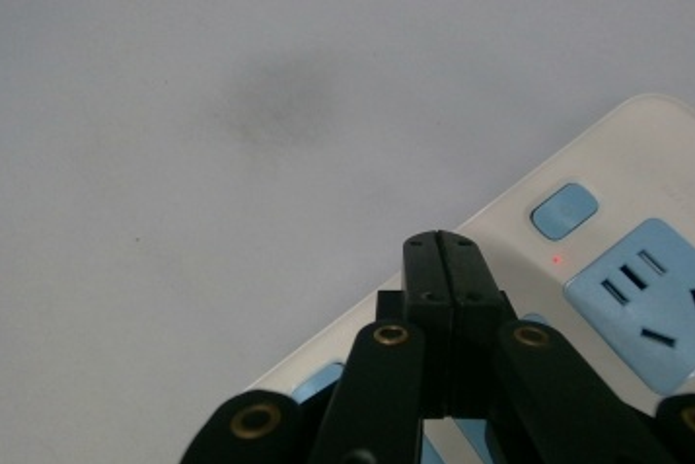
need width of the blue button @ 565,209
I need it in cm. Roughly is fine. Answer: 1 cm, roughly.
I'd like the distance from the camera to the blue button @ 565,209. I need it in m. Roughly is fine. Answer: It's roughly 0.12 m from the lens.
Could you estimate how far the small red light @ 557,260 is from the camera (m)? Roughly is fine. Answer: Somewhere near 0.11 m.
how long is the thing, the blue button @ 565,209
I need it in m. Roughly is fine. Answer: Somewhere around 0.02 m.
